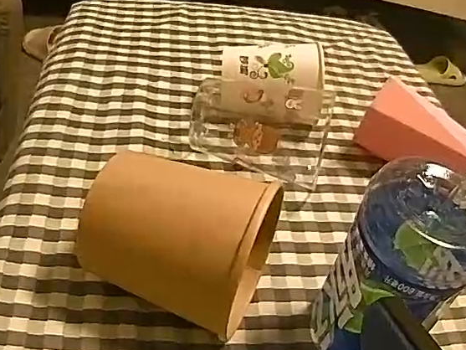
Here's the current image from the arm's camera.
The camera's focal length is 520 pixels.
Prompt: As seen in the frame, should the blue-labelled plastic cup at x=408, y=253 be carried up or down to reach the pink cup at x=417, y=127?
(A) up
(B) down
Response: (A) up

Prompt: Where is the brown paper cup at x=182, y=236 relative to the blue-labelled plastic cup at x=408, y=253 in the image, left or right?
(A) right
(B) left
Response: (B) left

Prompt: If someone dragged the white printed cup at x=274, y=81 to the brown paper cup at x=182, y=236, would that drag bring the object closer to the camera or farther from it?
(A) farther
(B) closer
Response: (B) closer

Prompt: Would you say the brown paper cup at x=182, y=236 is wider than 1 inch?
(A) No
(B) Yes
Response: (B) Yes

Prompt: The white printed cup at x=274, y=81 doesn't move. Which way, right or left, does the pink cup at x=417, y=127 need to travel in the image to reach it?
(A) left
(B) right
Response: (A) left

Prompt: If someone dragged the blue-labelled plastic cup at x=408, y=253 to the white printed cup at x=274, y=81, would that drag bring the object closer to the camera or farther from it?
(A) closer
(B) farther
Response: (B) farther

